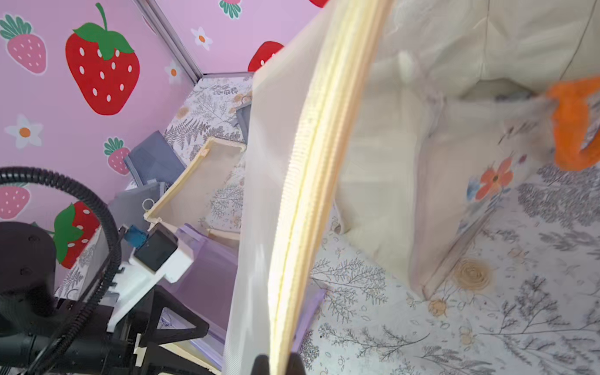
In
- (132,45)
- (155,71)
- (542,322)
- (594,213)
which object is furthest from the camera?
(155,71)

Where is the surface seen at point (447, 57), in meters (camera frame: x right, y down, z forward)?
(0.205, -0.169, 0.444)

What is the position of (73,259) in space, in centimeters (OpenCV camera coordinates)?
(-56.1, 16.6, 66.8)

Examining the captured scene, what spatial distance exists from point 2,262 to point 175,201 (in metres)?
0.40

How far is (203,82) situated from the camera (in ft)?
2.74

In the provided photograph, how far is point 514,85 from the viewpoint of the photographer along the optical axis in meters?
0.43

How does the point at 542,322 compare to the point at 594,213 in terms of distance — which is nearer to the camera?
the point at 542,322

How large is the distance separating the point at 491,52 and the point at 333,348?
418 mm

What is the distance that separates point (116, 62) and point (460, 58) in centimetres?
73.2

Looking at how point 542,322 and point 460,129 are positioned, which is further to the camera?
point 542,322

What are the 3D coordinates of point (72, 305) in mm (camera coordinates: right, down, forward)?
(-194, 94, 226)

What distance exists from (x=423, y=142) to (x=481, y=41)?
0.30m

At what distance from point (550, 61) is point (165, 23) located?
0.81m

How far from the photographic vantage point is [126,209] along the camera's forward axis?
0.59 meters

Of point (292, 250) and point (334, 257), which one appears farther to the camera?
point (334, 257)

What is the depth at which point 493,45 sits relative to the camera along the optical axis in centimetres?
41.5

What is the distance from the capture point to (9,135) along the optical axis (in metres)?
0.54

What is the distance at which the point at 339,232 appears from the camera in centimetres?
44.6

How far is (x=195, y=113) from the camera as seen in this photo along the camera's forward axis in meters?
0.76

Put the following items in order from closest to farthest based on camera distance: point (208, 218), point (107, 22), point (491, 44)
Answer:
point (491, 44), point (208, 218), point (107, 22)

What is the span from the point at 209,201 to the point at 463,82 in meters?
0.47

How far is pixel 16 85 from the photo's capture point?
1.781 feet

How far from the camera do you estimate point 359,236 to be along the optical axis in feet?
1.37
